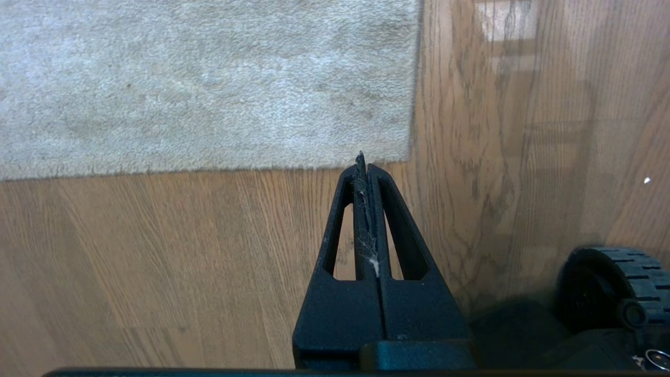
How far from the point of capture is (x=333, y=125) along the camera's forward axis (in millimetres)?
401

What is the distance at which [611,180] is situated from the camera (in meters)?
0.444

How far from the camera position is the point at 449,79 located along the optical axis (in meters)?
0.398

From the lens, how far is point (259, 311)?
21.94 inches

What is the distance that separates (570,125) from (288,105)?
347mm

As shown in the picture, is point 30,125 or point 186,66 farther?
point 30,125

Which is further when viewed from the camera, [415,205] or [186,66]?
[415,205]

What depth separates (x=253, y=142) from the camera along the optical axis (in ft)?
1.377

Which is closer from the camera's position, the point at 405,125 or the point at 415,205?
the point at 405,125

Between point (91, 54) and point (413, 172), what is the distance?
1.355 feet

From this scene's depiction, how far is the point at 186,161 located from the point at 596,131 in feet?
1.709

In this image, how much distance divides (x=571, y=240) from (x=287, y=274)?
1.380 ft

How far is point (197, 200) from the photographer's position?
0.476 m

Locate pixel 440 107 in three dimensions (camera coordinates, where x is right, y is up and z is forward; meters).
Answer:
(0.128, 0.107, 0.412)

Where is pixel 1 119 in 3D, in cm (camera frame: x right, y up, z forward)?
(-42.4, 9.7, 42.8)

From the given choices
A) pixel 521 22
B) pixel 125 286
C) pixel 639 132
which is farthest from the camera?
pixel 125 286

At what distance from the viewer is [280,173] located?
1.485 feet

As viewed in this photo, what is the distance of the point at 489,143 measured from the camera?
0.429 meters

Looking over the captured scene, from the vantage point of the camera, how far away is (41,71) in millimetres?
401

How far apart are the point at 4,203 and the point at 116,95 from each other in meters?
0.265

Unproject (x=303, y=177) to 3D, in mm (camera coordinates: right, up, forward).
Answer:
(-43, 24, 456)

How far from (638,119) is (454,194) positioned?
23.4 centimetres

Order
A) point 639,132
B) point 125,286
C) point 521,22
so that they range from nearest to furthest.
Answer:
point 521,22
point 639,132
point 125,286
